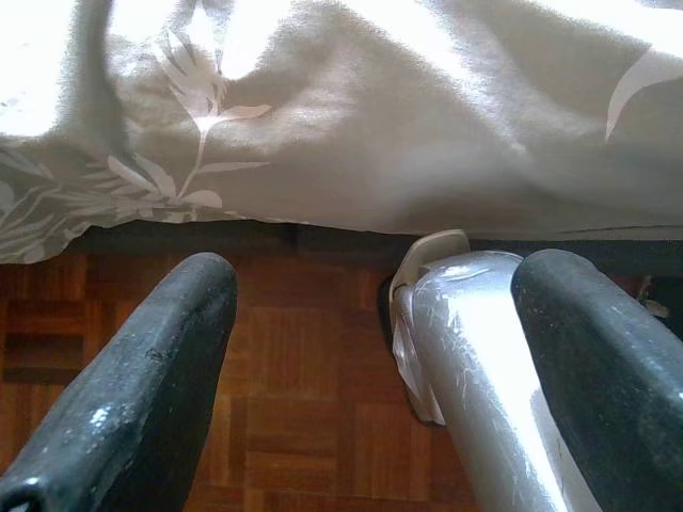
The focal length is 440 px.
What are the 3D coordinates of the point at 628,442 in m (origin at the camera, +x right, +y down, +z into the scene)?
(0.042, 0.027, 0.063)

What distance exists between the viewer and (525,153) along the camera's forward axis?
0.19 meters

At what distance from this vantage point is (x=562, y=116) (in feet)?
0.60

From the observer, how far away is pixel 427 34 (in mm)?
172

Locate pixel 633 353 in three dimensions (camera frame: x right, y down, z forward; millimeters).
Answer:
(42, 14, 63)

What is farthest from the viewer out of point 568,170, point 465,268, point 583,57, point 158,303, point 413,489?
point 413,489

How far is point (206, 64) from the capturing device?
7.43 inches

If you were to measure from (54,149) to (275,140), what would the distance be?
0.328 feet

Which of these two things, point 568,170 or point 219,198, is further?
point 219,198

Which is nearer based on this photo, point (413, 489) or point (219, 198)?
point (219, 198)

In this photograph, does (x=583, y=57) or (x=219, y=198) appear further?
(x=219, y=198)

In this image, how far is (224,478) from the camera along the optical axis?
0.68 meters

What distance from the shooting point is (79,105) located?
18.9cm

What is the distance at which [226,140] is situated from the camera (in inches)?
8.07

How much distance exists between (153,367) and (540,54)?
181mm

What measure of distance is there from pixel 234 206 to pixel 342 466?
538 millimetres

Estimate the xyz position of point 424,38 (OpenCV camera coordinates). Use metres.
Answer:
(0.032, -0.087, 0.172)

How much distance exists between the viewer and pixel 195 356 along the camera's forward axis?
0.07 metres

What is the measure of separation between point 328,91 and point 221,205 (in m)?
0.10

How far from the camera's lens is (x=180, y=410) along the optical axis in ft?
0.22

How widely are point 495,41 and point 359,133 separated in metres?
0.07

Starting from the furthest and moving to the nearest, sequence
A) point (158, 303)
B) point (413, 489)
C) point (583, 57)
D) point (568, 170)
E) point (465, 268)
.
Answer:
1. point (413, 489)
2. point (465, 268)
3. point (568, 170)
4. point (583, 57)
5. point (158, 303)

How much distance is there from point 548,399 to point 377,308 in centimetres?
56.4
